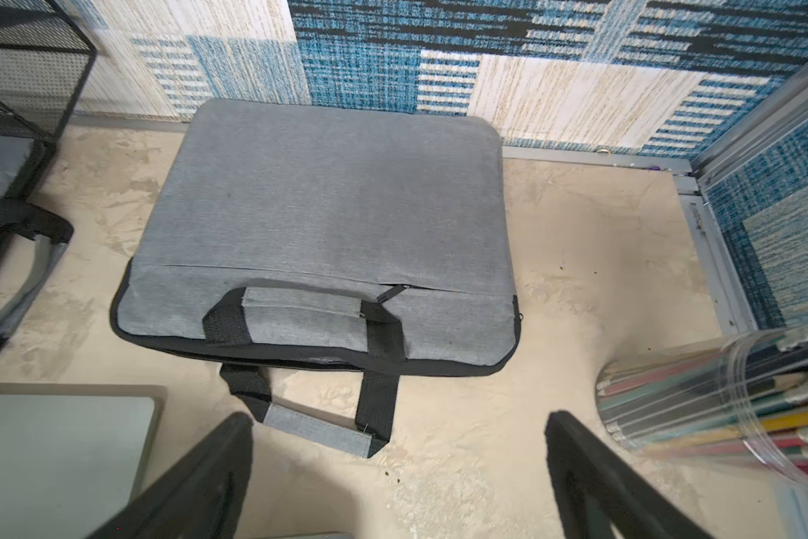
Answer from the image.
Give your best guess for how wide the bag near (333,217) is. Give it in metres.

0.407 m

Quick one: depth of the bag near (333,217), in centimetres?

36.4 cm

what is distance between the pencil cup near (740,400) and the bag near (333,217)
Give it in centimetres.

34.7 cm

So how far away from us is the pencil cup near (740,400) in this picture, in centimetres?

18.7 cm

